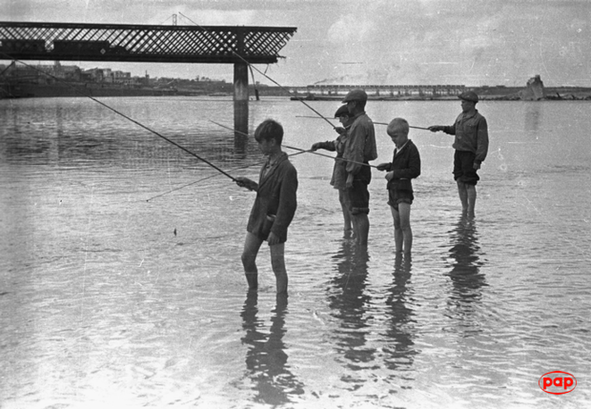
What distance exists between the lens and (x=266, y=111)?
5841 centimetres

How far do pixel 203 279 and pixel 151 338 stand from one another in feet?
5.40

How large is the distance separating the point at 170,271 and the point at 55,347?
7.11 feet

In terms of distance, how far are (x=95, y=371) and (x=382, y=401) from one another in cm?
159

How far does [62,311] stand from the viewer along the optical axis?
5871mm

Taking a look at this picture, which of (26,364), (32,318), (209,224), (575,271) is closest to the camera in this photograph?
(26,364)

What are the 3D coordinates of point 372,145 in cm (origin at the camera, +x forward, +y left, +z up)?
(798, -72, 56)

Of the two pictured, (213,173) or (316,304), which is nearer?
(316,304)

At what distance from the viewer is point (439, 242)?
854 cm

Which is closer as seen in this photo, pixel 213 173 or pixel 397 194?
pixel 397 194

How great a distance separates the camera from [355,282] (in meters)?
6.79

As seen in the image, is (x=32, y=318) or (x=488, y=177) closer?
(x=32, y=318)

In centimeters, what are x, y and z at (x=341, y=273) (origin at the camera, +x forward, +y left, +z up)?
(715, -39, -58)

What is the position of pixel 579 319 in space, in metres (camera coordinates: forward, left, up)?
(5.75, -1.93, -0.78)

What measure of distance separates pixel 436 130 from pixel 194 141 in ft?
50.0

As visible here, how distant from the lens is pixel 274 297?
20.7 feet

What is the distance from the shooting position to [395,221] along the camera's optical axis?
26.0 ft

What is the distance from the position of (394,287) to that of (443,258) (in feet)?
4.25

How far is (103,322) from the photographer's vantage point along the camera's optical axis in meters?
5.59

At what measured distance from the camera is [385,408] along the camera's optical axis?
13.6 feet

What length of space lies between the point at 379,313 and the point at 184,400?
78.6 inches

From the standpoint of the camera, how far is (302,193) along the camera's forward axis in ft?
41.9

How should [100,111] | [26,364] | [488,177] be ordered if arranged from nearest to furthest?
1. [26,364]
2. [488,177]
3. [100,111]
